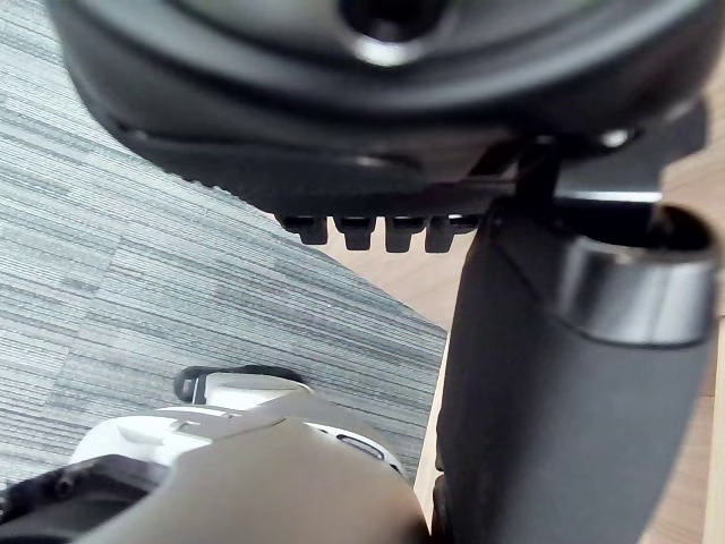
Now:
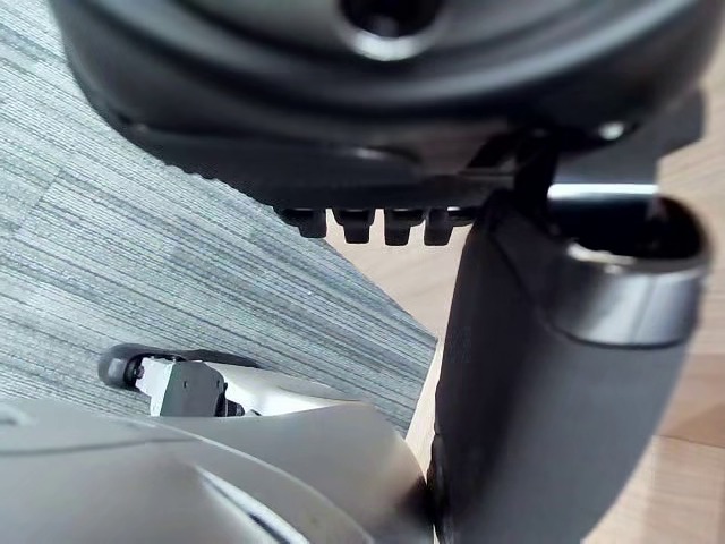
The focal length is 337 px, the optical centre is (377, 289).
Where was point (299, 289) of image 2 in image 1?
[320, 304]
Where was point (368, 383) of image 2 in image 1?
[390, 376]
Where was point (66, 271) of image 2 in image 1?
[138, 317]
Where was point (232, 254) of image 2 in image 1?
[262, 283]
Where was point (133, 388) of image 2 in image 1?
[202, 399]
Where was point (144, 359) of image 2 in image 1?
[208, 376]
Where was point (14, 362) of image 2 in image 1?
[110, 393]
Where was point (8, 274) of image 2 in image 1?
[96, 326]
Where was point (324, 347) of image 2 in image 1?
[348, 349]
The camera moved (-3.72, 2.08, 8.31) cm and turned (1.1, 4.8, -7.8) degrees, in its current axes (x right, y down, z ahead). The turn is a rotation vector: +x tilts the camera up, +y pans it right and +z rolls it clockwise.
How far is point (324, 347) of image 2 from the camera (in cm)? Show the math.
Match in image 1: (348, 349)
Lens distortion: small
Without the rotation = (348, 349) rotated by (-1.1, -4.8, 7.8) degrees = (311, 350)
Parallax in x = 311 - 324 = -13 px
Pixels from centre = 311 - 377 = -66 px
Depth = (focal length * move right - pixels from centre * move ahead) / parallax = (337 * (-3.72) - (-66) * 8.31) / (-13) = (-1253.64 - (-548.46)) / (-13) = -705.18 / (-13) = 54.2 cm
